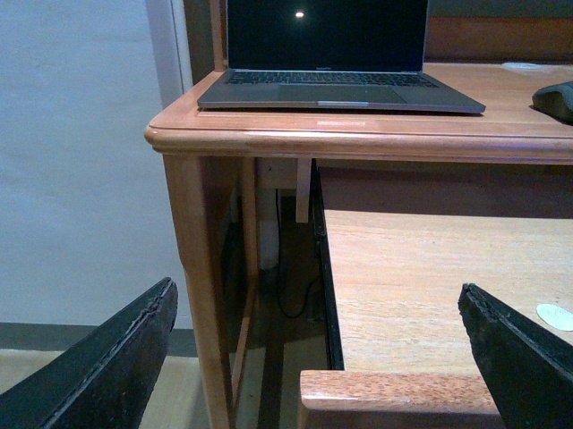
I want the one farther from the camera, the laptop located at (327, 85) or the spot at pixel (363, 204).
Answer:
The laptop located at (327, 85).
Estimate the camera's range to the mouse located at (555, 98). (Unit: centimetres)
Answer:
36.6 centimetres.
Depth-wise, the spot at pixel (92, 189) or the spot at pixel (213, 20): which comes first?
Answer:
The spot at pixel (213, 20).
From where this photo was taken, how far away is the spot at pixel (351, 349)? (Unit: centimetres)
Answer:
21.7 centimetres.
